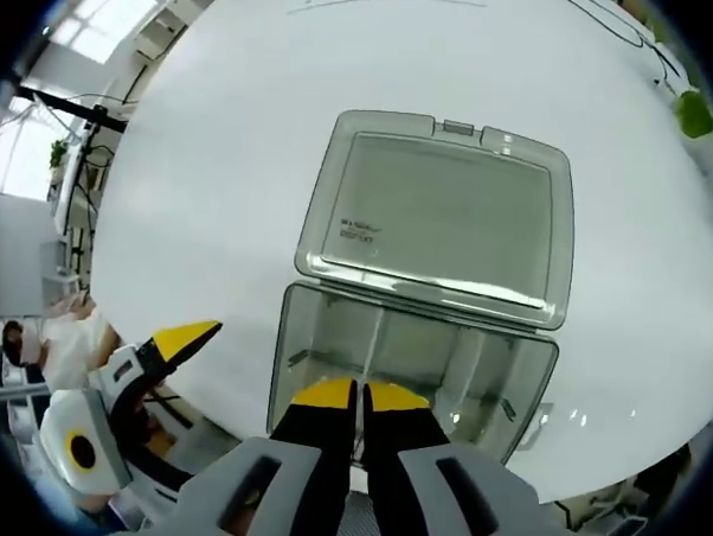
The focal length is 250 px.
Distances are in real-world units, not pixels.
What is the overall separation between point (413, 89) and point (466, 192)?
11.2 centimetres

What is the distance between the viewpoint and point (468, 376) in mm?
150

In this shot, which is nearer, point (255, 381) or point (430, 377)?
point (430, 377)

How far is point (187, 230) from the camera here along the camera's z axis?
227 millimetres

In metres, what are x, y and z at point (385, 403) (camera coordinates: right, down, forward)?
(0.011, 0.052, 0.086)

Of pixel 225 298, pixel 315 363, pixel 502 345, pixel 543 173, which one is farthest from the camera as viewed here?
pixel 225 298

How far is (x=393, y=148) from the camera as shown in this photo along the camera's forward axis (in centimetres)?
14.7

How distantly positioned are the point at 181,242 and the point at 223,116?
15.3cm

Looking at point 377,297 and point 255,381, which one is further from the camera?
point 255,381

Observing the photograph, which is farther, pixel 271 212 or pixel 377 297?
pixel 271 212

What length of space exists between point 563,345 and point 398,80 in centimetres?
25.5

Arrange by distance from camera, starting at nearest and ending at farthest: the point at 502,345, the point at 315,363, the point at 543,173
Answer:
1. the point at 543,173
2. the point at 502,345
3. the point at 315,363

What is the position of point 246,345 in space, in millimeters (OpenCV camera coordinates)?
(-97, 68, 199)

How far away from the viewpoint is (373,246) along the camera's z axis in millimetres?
145

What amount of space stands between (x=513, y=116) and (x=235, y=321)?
297 millimetres

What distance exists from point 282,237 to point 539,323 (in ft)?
0.62

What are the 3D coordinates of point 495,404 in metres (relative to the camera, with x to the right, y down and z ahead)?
(0.101, 0.100, 0.143)

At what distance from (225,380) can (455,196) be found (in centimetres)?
25.3

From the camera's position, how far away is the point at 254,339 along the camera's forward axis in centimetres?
19.7

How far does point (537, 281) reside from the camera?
0.12 meters

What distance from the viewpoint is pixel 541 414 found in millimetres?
100

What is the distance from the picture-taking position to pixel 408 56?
171 millimetres

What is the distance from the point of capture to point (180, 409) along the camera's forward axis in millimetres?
219
